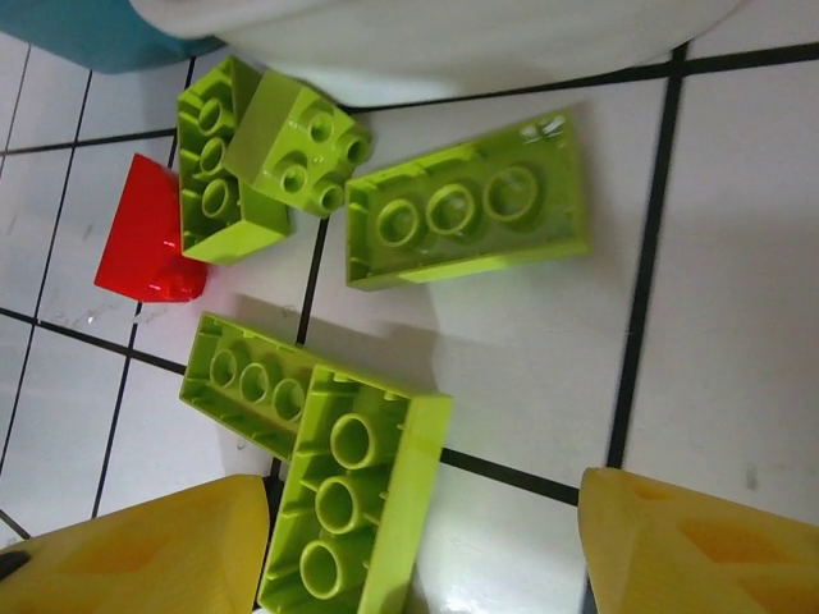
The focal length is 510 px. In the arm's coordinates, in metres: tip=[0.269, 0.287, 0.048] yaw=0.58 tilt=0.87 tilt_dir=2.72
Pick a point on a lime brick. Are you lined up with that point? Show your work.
Lime brick: pixel (353, 494)
Going straight down, the gripper lands at: (500, 482)
Offset right in the picture: about -0.027 m
Offset up in the picture: about -0.003 m
Picture right, in the arm's axes = (cos(yaw), sin(yaw)) = (cos(0.58), sin(0.58)) = (0.836, 0.548)
Picture up, in the arm's axes = (-sin(yaw), cos(yaw)) = (-0.548, 0.836)
Move = offset right * picture right + offset up * picture up = -0.027 * (0.836, 0.548) + (-0.003) * (-0.548, 0.836) = (-0.021, -0.017) m
New position = tip + move = (0.269, 0.287) + (-0.021, -0.017) = (0.248, 0.270) m
Distance to move = sqrt((-0.021)^2 + (-0.017)^2) = 0.027 m
Lined up (within 0.02 m)? 0.027 >= 0.02, so no
